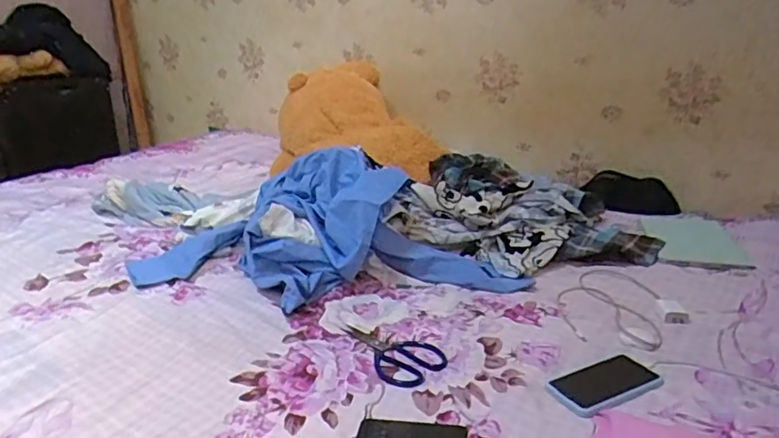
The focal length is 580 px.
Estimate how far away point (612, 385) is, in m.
0.84
